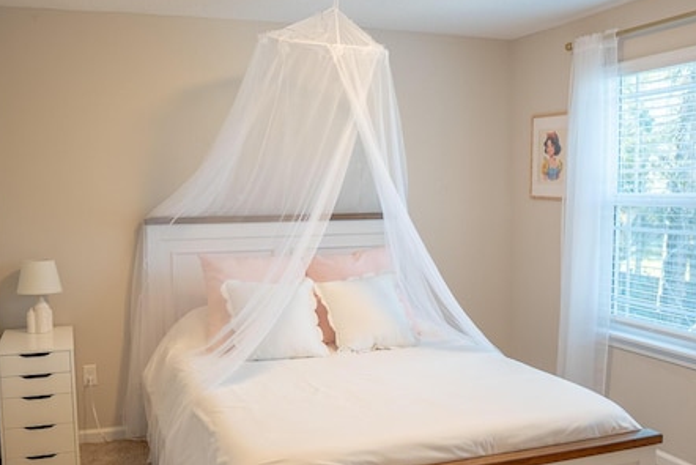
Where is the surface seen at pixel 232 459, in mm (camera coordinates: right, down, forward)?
(-386, 756, 2235)

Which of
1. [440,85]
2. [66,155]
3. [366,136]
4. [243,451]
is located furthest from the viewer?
[440,85]

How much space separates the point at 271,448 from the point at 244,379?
76 cm

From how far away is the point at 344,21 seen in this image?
3.22 metres

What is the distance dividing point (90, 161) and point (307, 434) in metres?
2.31

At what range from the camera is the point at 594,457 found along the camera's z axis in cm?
255

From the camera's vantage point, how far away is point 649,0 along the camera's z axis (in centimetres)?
370

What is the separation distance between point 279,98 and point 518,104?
2023 millimetres

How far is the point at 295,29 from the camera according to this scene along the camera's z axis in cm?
323

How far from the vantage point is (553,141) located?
439 cm

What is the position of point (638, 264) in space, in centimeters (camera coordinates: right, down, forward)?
(158, 17, 382)

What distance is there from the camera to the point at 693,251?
350 centimetres

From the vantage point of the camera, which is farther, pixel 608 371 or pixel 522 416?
pixel 608 371

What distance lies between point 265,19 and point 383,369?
2.26m

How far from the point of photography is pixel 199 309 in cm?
380

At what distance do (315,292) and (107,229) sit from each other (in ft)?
4.30

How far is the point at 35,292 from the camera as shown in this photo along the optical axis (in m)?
3.49

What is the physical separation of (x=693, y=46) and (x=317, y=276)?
2.21 meters

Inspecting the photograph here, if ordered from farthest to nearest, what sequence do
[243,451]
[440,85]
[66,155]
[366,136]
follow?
[440,85], [66,155], [366,136], [243,451]

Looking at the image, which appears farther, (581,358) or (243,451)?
(581,358)

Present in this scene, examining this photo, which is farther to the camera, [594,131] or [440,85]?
[440,85]

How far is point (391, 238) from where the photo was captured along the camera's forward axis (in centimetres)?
342

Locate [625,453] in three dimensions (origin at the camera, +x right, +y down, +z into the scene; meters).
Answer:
(1.04, 0.83, 2.61)
